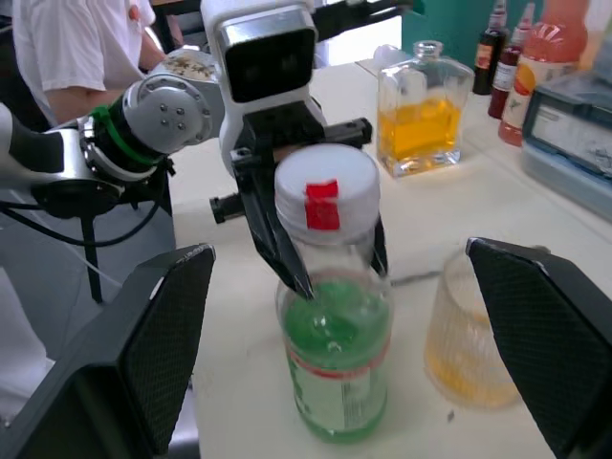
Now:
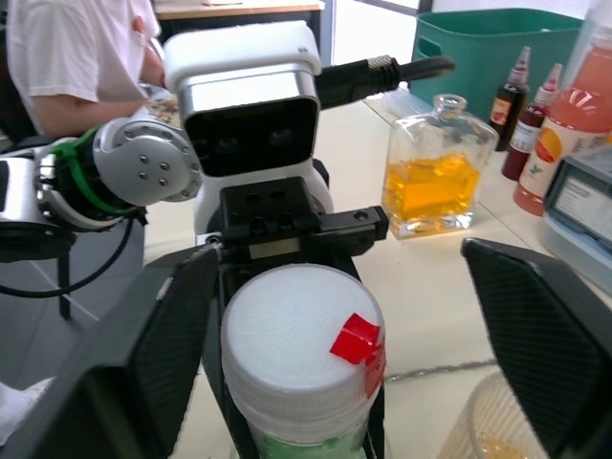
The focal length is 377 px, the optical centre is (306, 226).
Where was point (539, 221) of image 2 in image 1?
[520, 151]
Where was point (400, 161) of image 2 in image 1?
[388, 106]
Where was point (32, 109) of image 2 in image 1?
[45, 104]
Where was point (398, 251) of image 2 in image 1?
[394, 187]
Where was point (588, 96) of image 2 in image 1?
[556, 29]
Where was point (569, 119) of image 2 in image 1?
[540, 52]
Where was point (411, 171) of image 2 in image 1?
[399, 113]
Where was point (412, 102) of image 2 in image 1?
[400, 56]
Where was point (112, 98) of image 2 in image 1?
[118, 86]
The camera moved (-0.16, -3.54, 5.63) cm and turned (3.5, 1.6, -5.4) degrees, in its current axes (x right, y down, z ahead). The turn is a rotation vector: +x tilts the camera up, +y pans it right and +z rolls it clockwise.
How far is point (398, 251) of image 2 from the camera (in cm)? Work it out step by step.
In image 1: (394, 187)
Lens distortion: small
Without the rotation = (394, 187) rotated by (-3.5, -1.6, 5.4) degrees = (385, 218)
Parallax in y = 218 - 251 = -33 px
Pixels from centre = 218 - 226 = -8 px
Depth = (focal length * move down - pixels from centre * move ahead) / parallax = (377 * (-3.54) - (-8) * 5.63) / (-33) = (-1334.58 - (-45.04)) / (-33) = -1289.54 / (-33) = 39.1 cm
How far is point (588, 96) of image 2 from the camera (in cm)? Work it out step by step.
In image 1: (556, 29)
Lens distortion: small
Without the rotation = (556, 29) rotated by (-3.5, -1.6, 5.4) degrees = (550, 83)
Parallax in x = 550 - 588 = -38 px
Pixels from centre = 550 - 306 = 244 px
Depth = (focal length * move right - pixels from centre * move ahead) / parallax = (377 * (-0.16) - 244 * 5.63) / (-38) = (-60.32 - 1373.72) / (-38) = -1434.04 / (-38) = 37.7 cm
